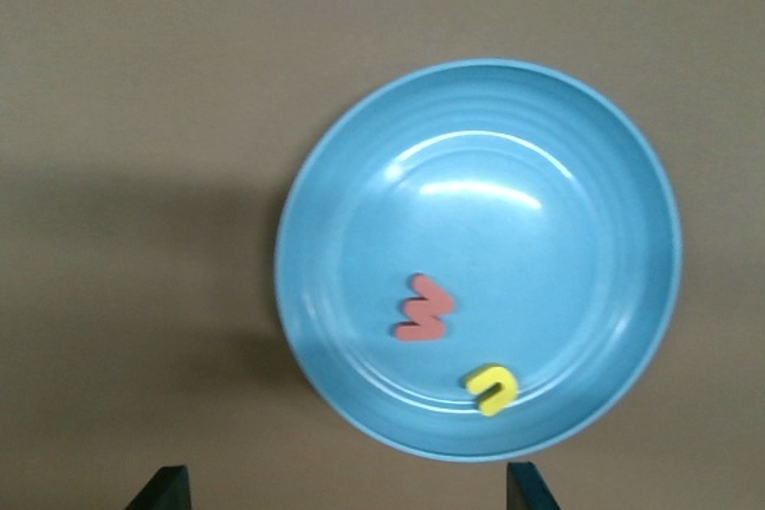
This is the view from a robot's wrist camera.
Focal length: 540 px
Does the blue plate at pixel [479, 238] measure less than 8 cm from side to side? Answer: No.
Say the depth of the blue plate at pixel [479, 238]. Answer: It's roughly 27 cm from the lens.
